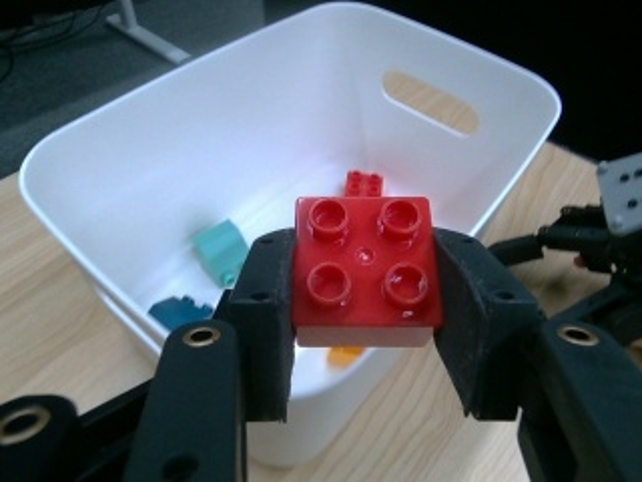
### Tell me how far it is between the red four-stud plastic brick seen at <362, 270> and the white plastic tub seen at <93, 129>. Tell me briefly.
approx 18.5 cm

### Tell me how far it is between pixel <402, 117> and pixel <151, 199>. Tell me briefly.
approx 20.0 cm

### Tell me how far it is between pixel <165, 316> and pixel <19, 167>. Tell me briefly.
approx 128.9 cm

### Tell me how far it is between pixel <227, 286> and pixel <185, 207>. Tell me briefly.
approx 6.3 cm

